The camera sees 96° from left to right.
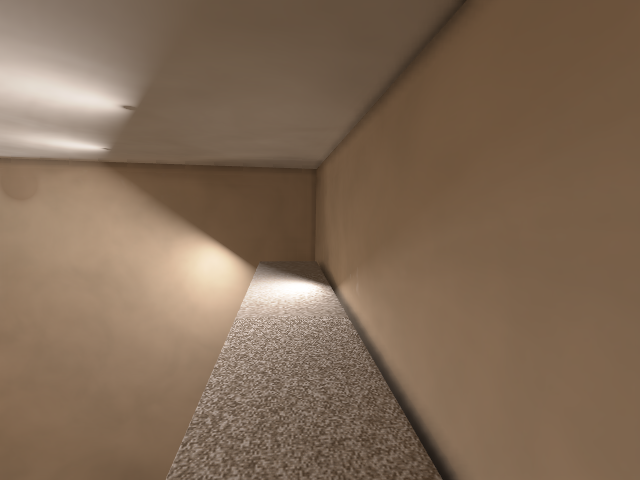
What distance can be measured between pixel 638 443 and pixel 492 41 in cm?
36.7

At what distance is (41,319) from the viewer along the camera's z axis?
1.890 metres

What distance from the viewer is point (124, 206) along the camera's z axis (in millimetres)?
1872

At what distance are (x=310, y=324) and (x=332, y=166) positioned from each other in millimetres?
776

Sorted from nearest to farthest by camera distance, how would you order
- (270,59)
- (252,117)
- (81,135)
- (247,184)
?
(270,59) < (252,117) < (81,135) < (247,184)

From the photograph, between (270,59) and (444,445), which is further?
(270,59)

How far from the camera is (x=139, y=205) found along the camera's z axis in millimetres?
1882

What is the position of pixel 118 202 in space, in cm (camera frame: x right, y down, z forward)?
(-130.6, -24.3, 186.4)

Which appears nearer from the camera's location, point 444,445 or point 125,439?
point 444,445

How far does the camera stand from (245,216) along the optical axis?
6.474 feet

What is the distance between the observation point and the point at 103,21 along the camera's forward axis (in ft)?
1.346

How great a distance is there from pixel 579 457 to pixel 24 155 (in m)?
2.438

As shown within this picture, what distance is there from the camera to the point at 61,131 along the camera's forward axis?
1059mm

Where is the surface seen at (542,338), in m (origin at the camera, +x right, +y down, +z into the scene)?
(0.193, 0.086, 0.250)

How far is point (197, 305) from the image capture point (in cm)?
200.4

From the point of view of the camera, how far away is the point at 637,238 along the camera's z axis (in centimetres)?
18.3

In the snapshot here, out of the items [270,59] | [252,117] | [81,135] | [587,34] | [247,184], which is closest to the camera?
[587,34]

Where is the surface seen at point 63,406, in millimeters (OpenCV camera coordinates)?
(-1759, 1142, 1973)

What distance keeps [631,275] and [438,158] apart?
274mm

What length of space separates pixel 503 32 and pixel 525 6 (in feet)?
0.090

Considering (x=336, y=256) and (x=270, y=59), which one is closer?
(x=270, y=59)

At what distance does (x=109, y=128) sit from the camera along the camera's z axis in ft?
3.293

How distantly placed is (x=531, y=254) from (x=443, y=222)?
0.493 feet
